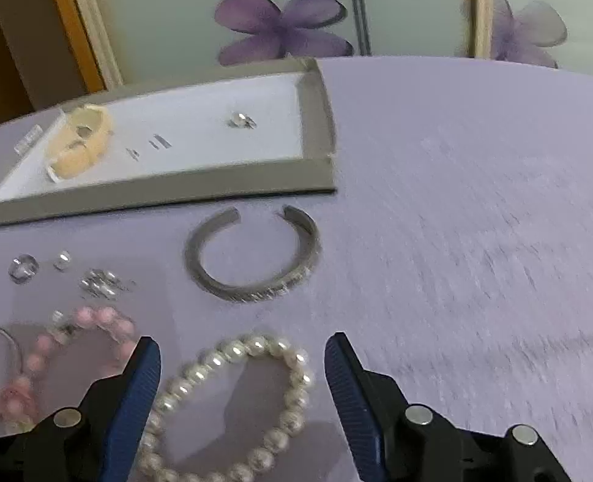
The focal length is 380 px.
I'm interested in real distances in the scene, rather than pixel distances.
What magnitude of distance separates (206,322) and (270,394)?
0.159 ft

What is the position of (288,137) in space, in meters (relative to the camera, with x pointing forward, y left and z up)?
(0.282, 0.005, 0.079)

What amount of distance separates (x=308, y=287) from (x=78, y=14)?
794 mm

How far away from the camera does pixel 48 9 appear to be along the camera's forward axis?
169.8 centimetres

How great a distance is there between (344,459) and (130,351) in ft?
0.343

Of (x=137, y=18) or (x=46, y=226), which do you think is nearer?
(x=46, y=226)

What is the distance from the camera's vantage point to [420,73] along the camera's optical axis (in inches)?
14.60

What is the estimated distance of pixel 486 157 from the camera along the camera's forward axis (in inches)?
9.88

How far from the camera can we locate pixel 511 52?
71.8 centimetres

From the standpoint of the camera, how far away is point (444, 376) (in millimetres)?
142

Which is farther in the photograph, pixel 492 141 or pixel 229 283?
pixel 492 141

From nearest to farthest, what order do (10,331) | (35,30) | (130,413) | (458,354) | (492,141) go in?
(130,413) → (458,354) → (10,331) → (492,141) → (35,30)

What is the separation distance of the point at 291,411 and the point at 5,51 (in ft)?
6.828

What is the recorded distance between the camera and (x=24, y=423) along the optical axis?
0.407 ft

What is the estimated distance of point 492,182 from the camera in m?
0.230

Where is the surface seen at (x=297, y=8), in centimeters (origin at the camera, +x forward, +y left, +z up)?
(65.2, -1.7, 46.1)

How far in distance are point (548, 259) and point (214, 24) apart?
0.729m

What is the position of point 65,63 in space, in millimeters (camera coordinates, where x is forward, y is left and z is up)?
(1968, 1498, 1213)

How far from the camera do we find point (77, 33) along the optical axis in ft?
2.023

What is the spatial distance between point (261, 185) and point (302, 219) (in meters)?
0.036

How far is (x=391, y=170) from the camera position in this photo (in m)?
0.245

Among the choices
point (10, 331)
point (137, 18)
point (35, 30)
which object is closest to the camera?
point (10, 331)

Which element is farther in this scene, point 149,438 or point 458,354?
point 458,354
